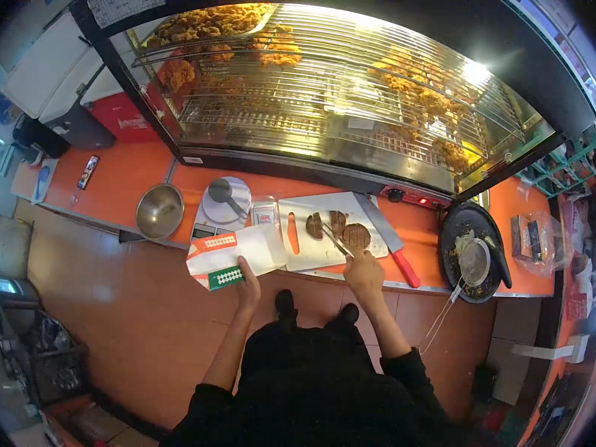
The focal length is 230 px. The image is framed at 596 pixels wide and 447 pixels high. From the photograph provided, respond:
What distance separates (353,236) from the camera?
2.060 feet

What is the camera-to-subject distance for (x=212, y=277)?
0.412 meters

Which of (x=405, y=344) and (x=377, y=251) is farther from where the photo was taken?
(x=377, y=251)

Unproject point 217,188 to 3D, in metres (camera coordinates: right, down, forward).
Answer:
(-0.223, -0.098, 0.605)

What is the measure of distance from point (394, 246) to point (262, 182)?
0.443m

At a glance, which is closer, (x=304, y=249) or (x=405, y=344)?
(x=405, y=344)

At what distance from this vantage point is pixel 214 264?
0.425 metres

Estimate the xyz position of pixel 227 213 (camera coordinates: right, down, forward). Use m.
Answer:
(-0.192, -0.027, 0.610)

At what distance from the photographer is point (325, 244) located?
62.7cm

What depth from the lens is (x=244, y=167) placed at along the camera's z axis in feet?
2.433

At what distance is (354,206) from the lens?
0.659 m

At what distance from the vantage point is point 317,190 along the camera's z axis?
673 millimetres

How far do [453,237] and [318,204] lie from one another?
0.454 m

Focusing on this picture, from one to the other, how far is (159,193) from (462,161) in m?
0.873

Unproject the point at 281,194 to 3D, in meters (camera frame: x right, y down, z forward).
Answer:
(-0.048, -0.084, 0.665)

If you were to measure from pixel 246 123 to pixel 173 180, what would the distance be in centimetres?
32.1

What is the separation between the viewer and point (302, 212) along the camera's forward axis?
2.118 ft

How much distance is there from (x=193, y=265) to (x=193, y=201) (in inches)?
15.52

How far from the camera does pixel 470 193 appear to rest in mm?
486

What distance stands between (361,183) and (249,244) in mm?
376
